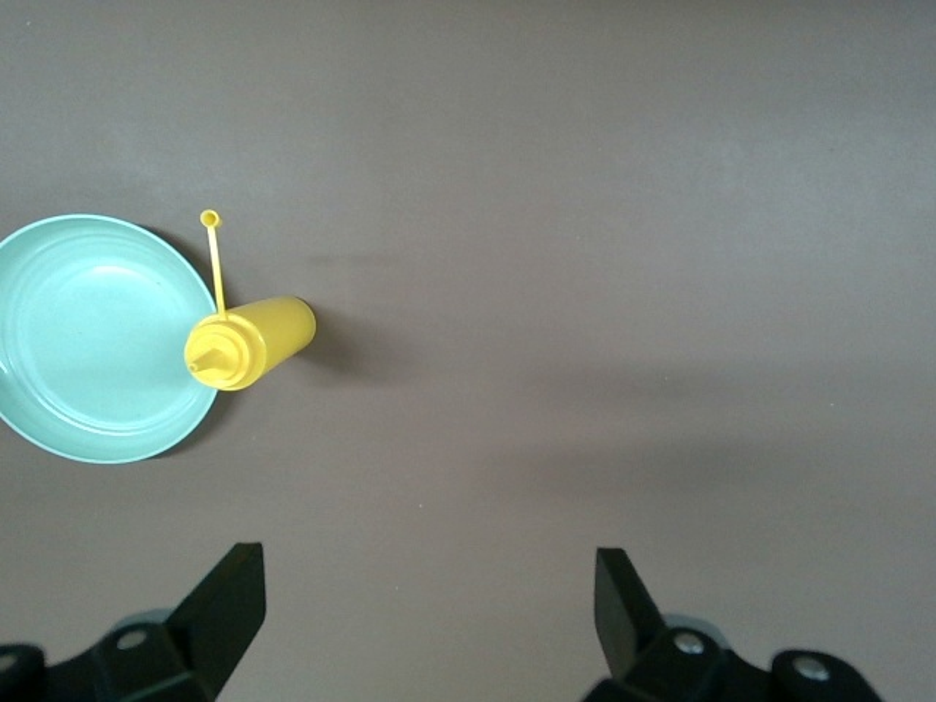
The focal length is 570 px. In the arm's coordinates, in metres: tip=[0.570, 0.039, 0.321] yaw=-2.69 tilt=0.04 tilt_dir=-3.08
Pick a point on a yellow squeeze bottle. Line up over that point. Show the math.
Yellow squeeze bottle: at (236, 344)
Spot straight below the gripper: (441, 374)
Gap right in the image ≈ -0.116 m
Gap up in the image ≈ 0.045 m
Image right, in the arm's axes = (cos(yaw), sin(yaw)) = (cos(-2.69), sin(-2.69)) = (-0.900, -0.436)
Image up, in the arm's axes = (-sin(yaw), cos(yaw)) = (0.436, -0.900)
Move = gap right × image right + gap up × image up = -0.116 × (-0.900, -0.436) + 0.045 × (0.436, -0.900) = (0.124, 0.010) m
Target = tip + move = (0.570, 0.039) + (0.124, 0.010) = (0.694, 0.049) m
Length of the move = √(0.124² + 0.010²) = 0.124 m
Lined up before moving (within 0.02 m)? 0.124 ≥ 0.02, so no
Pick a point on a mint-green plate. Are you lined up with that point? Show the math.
Mint-green plate: at (103, 303)
Spot straight below the gripper: (441, 374)
Gap right in the image ≈ -0.274 m
Gap up in the image ≈ 0.064 m
Image right, in the arm's axes = (cos(yaw), sin(yaw)) = (cos(-2.69), sin(-2.69)) = (-0.900, -0.436)
Image up, in the arm's axes = (-sin(yaw), cos(yaw)) = (0.436, -0.900)
Move = gap right × image right + gap up × image up = -0.274 × (-0.900, -0.436) + 0.064 × (0.436, -0.900) = (0.275, 0.062) m
Target = tip + move = (0.570, 0.039) + (0.275, 0.062) = (0.845, 0.101) m
Length of the move = √(0.275² + 0.062²) = 0.282 m
Lined up (within 0.02 m)? 0.282 ≥ 0.02, so no
